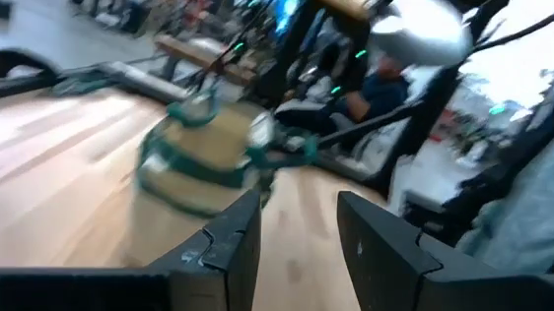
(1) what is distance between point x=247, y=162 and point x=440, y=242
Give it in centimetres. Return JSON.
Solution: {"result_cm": 20.3}
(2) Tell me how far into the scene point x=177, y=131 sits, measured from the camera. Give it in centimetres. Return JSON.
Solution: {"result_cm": 26.1}
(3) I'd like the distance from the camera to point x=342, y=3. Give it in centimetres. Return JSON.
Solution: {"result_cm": 29.1}
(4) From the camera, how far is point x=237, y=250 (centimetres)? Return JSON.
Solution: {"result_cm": 6.7}
